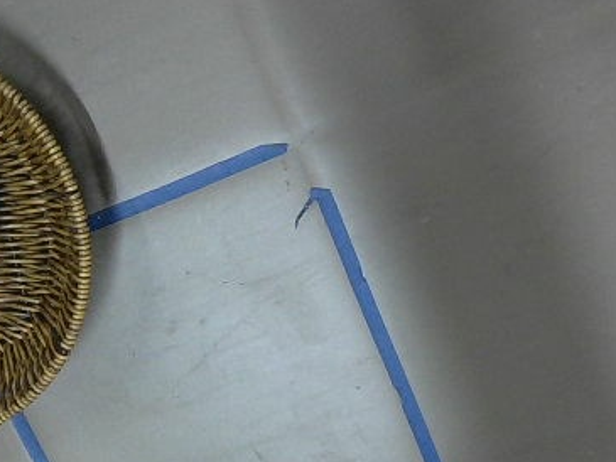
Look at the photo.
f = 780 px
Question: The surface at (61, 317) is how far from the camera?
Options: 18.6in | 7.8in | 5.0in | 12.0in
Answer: 18.6in

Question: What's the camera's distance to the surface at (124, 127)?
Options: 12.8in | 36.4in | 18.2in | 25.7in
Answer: 18.2in

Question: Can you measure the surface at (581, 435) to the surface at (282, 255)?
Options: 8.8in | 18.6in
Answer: 8.8in

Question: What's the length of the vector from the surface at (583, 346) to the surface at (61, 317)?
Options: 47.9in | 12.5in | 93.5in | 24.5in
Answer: 12.5in

